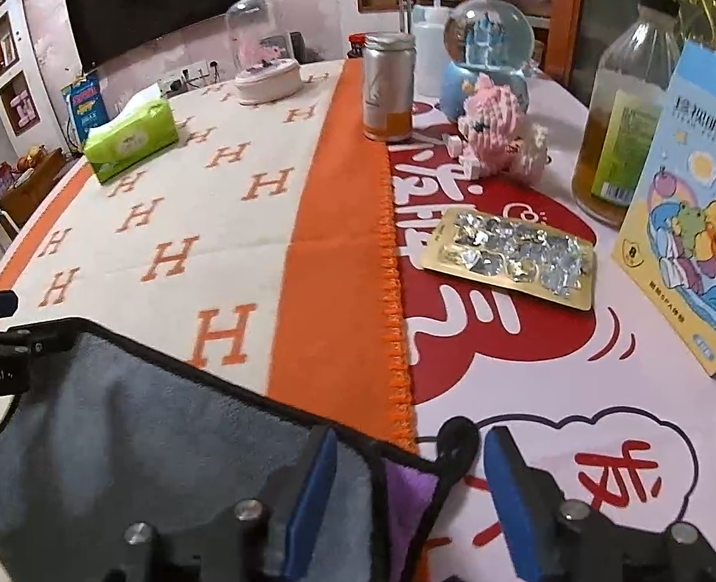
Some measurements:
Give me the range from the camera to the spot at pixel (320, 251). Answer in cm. ~27.6 centimetres.
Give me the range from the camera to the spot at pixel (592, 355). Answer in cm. ~19.4 centimetres.
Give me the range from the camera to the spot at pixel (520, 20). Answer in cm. ~30.4 centimetres.
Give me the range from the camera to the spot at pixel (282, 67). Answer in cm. ~50.6 centimetres.
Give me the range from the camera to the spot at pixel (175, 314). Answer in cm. ~25.4 centimetres.
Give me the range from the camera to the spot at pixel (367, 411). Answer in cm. ~18.9 centimetres.
